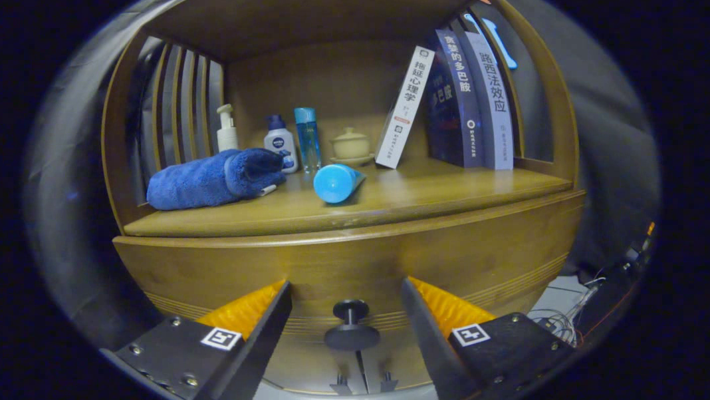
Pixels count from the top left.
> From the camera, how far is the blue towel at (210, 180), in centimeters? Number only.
19.4
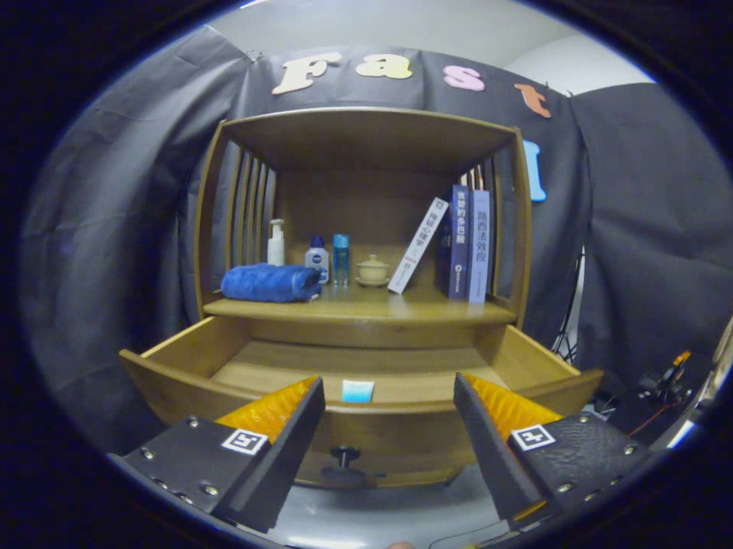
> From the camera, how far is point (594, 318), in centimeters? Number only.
71.8
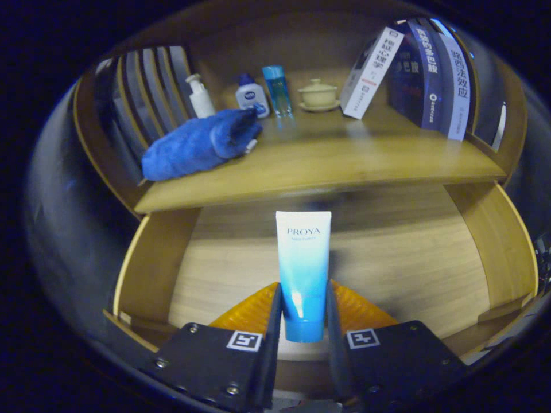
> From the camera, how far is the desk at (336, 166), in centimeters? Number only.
18.3
